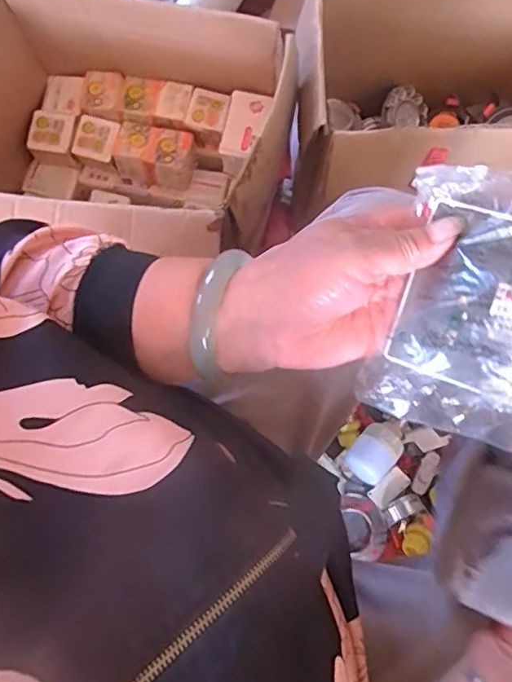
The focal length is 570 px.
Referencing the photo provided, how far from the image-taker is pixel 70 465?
241 mm

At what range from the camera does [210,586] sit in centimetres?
23.7

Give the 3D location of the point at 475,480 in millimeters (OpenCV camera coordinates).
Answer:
(132, 82, 342)

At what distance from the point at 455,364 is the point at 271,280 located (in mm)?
101

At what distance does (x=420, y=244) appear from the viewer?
279mm

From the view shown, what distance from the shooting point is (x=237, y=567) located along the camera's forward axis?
245 millimetres

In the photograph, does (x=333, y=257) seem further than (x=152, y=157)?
No

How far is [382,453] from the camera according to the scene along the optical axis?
78.5 centimetres

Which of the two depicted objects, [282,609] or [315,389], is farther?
[315,389]

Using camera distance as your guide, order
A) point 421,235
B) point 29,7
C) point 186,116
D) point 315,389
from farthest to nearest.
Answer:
point 186,116
point 29,7
point 315,389
point 421,235

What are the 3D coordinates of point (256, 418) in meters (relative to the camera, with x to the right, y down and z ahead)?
(0.001, 0.058, 0.446)

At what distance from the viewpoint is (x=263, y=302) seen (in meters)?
0.283

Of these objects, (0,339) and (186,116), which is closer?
(0,339)

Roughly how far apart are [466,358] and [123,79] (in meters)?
0.641

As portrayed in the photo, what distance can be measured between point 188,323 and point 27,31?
56.0cm

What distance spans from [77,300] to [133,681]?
182 mm

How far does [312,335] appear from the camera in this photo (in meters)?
0.295

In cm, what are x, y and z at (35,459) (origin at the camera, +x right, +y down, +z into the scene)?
(-8.7, 4.6, 23.4)

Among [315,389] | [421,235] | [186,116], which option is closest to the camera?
[421,235]

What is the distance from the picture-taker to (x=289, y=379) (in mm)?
429

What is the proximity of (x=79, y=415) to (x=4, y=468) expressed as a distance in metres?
0.040

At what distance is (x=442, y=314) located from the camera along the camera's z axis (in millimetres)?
273

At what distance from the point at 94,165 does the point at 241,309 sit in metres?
0.568
